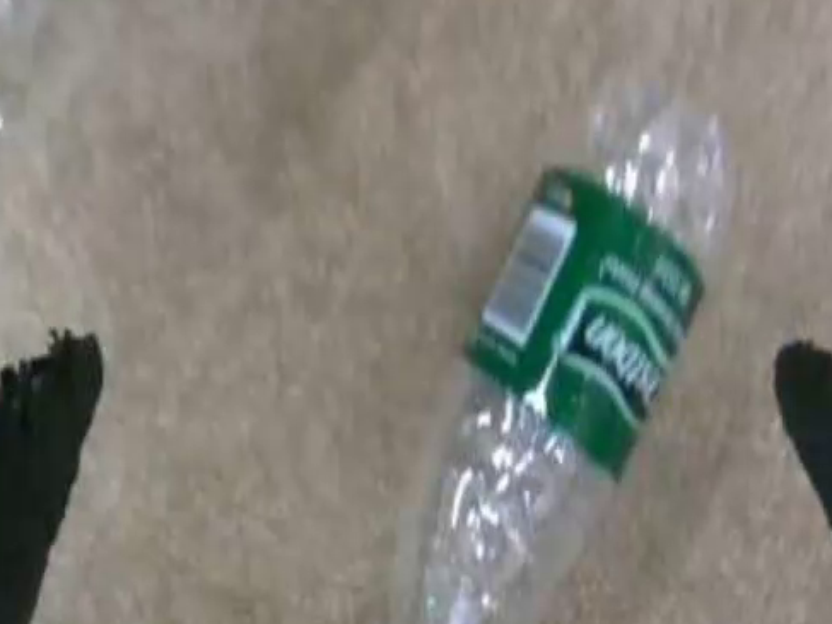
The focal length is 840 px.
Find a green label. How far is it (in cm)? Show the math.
Position in the image: (591, 305)
Endpoints: (499, 279), (673, 359)
Apparent span = √((673 − 499)² + (359 − 279)²) = 192 px
Physical span ≈ 5.6 cm
Distance = focal length × physical span / apparent span = 840 × 5.6 / 192 = 24.5 cm
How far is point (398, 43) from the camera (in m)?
0.333
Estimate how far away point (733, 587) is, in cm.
28.7
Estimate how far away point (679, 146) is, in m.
0.293
